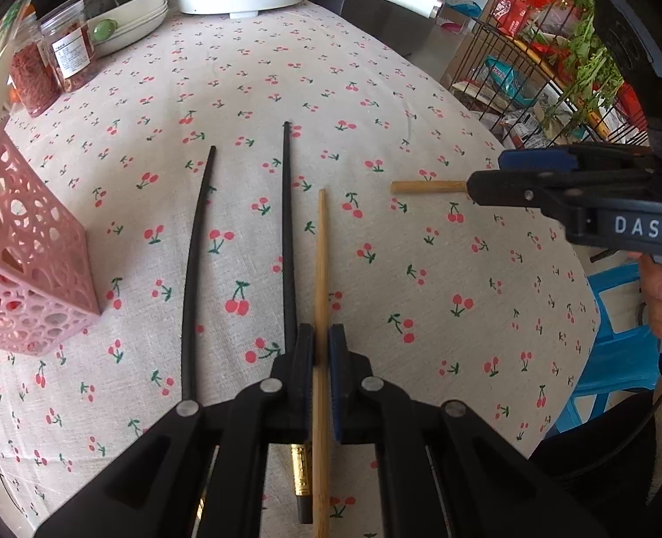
How far do you reckon the point at (x=384, y=243) is from the point at (x=187, y=319), in centimetres? About 11.5 centimeters
Tell me the distance from the camera to the point at (x=324, y=257). (Unit: centimetres) About 14.3 centimeters
I want the depth gap: how far behind the point at (x=230, y=413) is the point at (x=370, y=332), in centimetres? About 7.3 centimeters
Checking: how far is the point at (x=384, y=243) from my camera right now, in centimetres? About 15.5 centimeters
